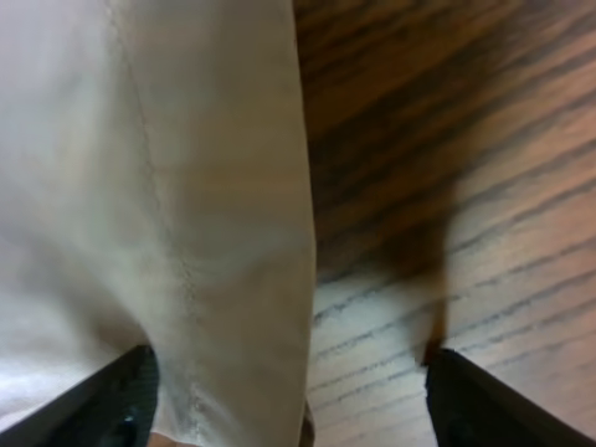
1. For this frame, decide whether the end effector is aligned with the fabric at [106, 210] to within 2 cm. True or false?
False
